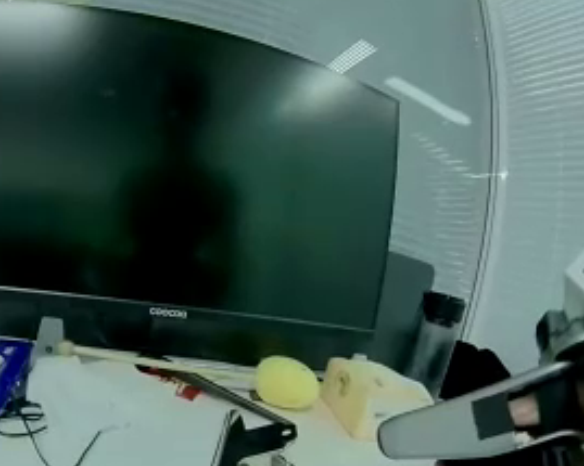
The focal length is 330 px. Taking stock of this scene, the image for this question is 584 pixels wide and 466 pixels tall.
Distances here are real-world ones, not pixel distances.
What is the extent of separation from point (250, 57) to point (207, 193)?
18.6 cm

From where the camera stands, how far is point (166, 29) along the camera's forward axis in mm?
364

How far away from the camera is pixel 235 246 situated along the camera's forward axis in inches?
15.28

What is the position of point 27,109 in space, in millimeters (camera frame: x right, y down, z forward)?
(-258, -153, 276)

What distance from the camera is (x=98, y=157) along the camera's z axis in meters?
0.313

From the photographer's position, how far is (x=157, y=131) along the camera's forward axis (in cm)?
34.9

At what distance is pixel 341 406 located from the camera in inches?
16.83

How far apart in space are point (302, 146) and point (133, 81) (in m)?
0.215

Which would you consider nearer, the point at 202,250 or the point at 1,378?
the point at 1,378

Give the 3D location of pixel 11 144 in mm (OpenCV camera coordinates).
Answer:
(-273, -115, 265)

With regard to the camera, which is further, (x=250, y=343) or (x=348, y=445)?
(x=250, y=343)

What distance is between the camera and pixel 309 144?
44.9 centimetres

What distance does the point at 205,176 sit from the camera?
1.227 ft

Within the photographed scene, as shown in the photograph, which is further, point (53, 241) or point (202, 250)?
point (202, 250)

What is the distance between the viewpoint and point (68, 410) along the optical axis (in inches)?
8.77

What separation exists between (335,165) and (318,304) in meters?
0.181

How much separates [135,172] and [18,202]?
13.1cm
